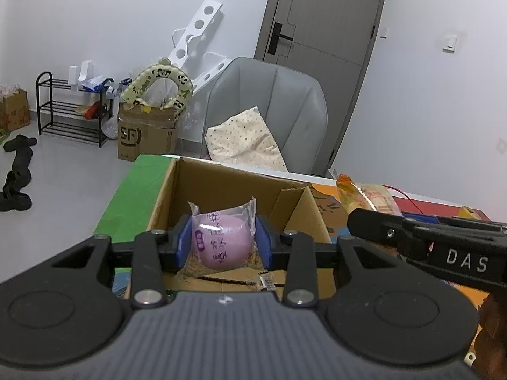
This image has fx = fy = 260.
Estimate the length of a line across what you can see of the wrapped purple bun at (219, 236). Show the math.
True span ≈ 3.4 cm
Edge pixels: (216, 211), (223, 271)
Span in pixels = √((223 - 216)² + (271 - 211)²) = 60 px
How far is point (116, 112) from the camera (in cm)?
185.9
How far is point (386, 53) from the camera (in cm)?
148.7
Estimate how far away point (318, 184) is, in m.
0.521
